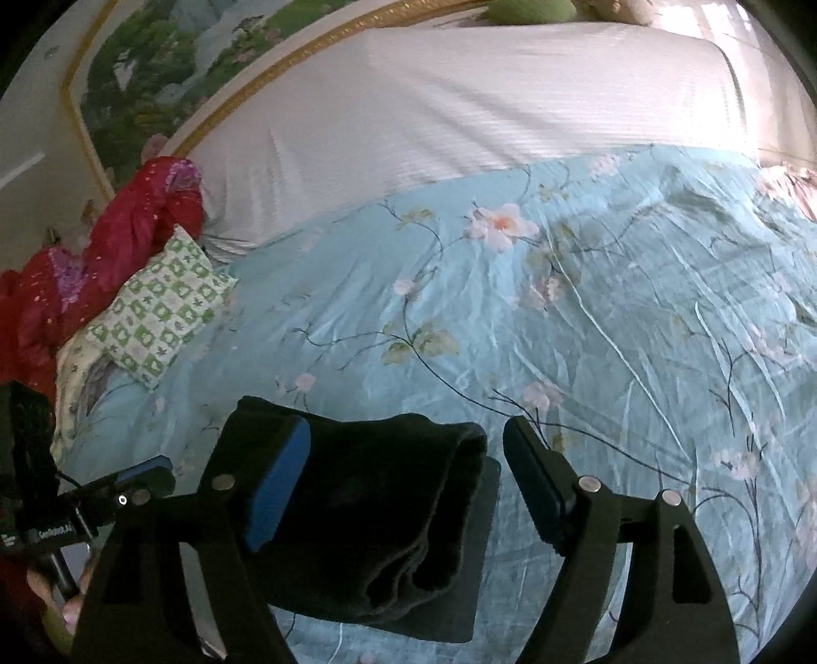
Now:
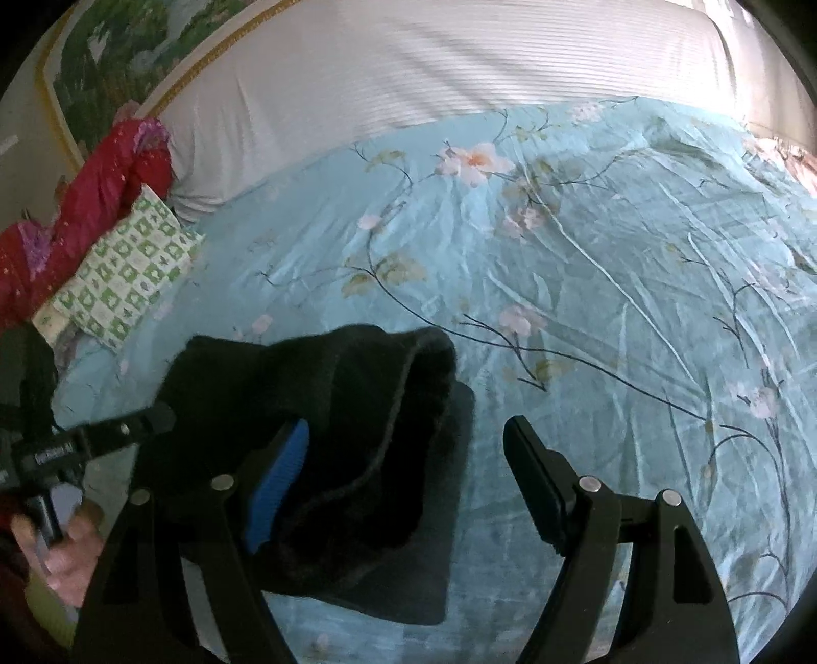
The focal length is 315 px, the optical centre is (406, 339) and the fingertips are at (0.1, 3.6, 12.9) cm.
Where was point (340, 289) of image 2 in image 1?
[380, 356]
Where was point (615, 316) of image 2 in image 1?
[622, 394]
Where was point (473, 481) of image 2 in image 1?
[497, 533]
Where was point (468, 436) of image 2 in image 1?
[495, 498]
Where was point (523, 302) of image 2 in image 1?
[544, 379]
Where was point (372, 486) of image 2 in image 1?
[422, 545]
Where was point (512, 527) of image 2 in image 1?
[527, 569]
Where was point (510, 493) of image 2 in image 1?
[526, 542]
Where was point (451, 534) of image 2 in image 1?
[479, 574]
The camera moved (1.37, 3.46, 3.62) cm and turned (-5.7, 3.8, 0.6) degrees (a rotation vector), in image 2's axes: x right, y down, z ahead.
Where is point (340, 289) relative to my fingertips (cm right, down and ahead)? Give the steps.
Match in image 1: (380, 356)
Lens distortion: small
Corrected for the turn = (380, 356) rotated by (5.7, -3.8, -0.6) degrees = (359, 325)
Parallax in y = 325 - 289 = 36 px
Pixels from centre = 325 - 339 = -14 px
Depth = (focal length * move down - pixels from centre * move ahead) / parallax = (315 * 3.46 - (-14) * 3.62) / 36 = (1089.9 - (-50.68)) / 36 = 1140.58 / 36 = 31.7 cm
Right of the camera: about -6.8 cm
Down from the camera: about -5.2 cm
From the fingertips = (right, down, depth) - fingertips = (-6.8, -5.2, 31.7) - (0.1, 3.6, 12.9) = (-6.9, -8.8, 18.8) cm
Would the fingertips close on that exact spot? no
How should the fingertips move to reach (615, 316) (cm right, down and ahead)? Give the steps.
Match in image 1: (622, 394)
Lens distortion: too large to triangulate
Depth by eye: about 17.3 cm
Right of the camera: about 13.7 cm
Down from the camera: about -1.5 cm
From the fingertips = (right, down, depth) - fingertips = (13.7, -1.5, 17.3) - (0.1, 3.6, 12.9) = (13.6, -5.1, 4.4) cm
Would the fingertips close on that exact spot? no
